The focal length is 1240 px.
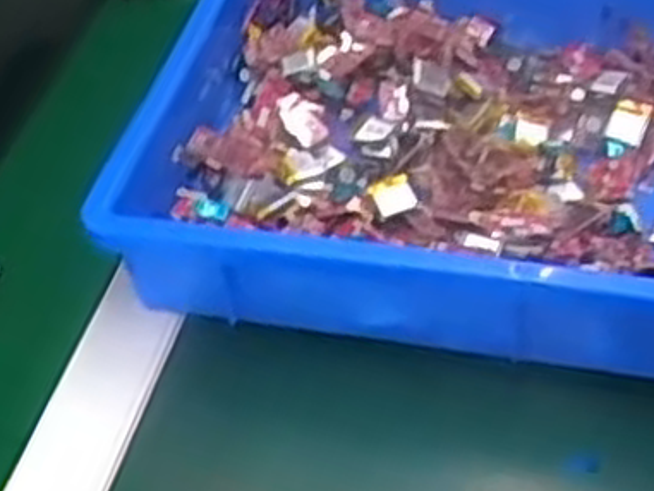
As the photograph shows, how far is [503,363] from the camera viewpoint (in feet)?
1.74

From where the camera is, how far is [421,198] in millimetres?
567

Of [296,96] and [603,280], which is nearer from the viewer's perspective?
[603,280]

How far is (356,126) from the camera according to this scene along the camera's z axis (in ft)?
2.08

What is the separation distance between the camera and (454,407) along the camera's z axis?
0.54m

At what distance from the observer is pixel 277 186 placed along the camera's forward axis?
0.57m

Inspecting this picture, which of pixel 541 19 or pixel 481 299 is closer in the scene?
pixel 481 299

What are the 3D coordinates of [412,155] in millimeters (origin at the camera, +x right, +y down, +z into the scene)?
(41, -42, 582)

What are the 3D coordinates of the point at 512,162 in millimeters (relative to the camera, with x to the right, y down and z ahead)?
(88, -40, 585)

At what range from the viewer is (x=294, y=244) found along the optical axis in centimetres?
49.7

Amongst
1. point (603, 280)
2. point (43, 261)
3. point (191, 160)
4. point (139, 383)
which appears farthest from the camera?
point (43, 261)

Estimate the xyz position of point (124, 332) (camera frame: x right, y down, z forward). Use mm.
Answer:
(-92, 39, 563)

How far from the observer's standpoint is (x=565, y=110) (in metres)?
0.62

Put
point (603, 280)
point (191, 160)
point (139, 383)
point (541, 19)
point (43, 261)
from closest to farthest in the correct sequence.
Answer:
point (603, 280)
point (139, 383)
point (191, 160)
point (541, 19)
point (43, 261)

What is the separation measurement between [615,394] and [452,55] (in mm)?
212

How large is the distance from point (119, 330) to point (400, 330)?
13.2 centimetres

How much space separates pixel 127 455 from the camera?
50.7cm

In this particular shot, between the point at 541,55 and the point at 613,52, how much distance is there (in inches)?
1.49

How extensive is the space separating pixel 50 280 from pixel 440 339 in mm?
574

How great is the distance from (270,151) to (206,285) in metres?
0.10

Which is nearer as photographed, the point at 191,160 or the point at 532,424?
the point at 532,424

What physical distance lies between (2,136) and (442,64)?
34.38 inches

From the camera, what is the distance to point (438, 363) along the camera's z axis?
53.8cm
